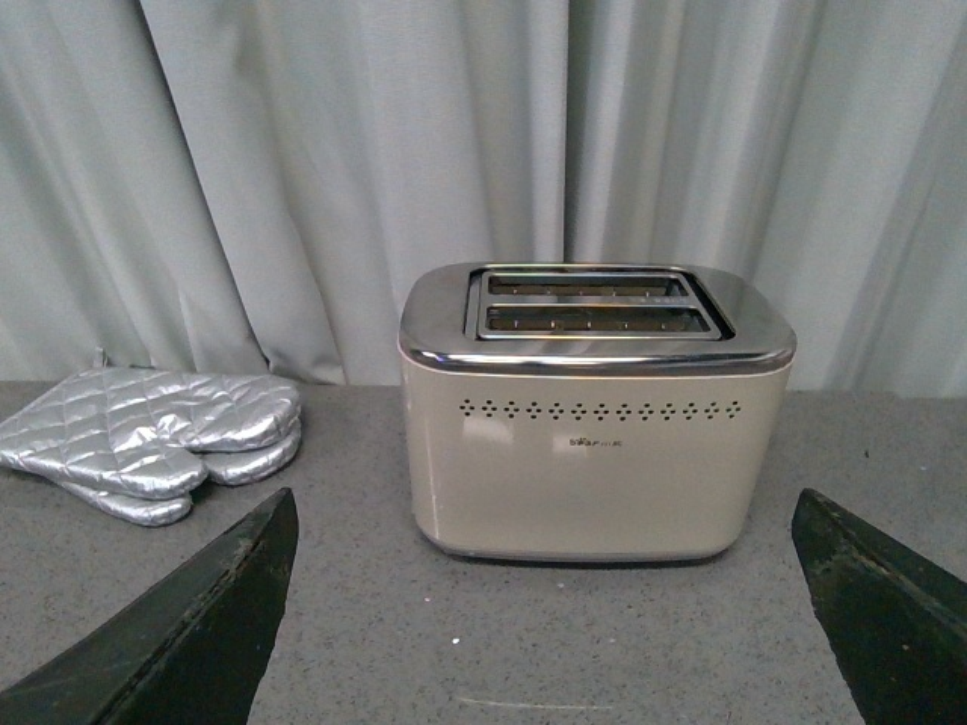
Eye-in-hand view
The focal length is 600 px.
> How wide does the toaster at (593, 404) measure? In millimetres, please. No need to be exact.
It measures about 230 mm.
> Range to the toaster at (593, 404)? In millimetres, please. No need to be exact.
About 352 mm.
